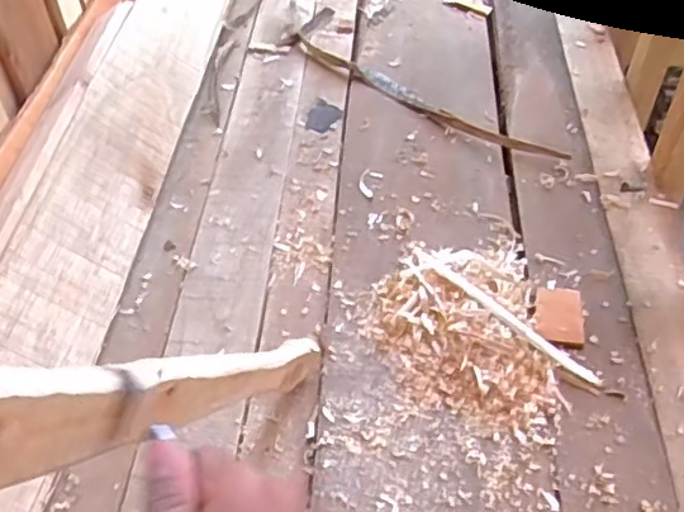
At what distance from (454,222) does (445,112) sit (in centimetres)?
18.7

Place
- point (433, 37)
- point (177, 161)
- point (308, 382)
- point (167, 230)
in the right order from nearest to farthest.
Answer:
point (308, 382), point (167, 230), point (177, 161), point (433, 37)

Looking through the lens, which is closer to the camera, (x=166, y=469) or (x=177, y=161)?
(x=166, y=469)

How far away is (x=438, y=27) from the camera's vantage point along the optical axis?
3.465 feet

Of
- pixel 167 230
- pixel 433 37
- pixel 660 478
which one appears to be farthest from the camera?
pixel 433 37

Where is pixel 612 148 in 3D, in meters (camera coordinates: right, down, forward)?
(0.329, -0.130, 0.868)

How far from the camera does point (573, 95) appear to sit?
94.2cm

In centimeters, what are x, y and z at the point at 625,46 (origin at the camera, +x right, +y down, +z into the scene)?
(40.5, -30.0, 102.2)

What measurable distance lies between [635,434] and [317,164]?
0.460 meters

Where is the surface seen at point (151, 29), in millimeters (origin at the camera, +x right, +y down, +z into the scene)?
(-248, -294, 929)

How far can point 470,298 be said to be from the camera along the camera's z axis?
0.680 meters

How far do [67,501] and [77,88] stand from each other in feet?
1.471

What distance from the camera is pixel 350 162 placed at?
2.813ft

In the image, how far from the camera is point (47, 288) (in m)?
0.659

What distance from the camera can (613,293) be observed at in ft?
2.317

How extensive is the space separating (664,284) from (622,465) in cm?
21.7

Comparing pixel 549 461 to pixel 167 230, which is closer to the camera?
pixel 549 461

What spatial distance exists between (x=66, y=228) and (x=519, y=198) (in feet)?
1.588

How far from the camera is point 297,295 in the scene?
0.727 meters

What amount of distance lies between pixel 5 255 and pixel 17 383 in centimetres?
43.1

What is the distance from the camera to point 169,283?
740mm

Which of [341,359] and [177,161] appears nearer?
[341,359]

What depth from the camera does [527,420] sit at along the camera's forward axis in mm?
616
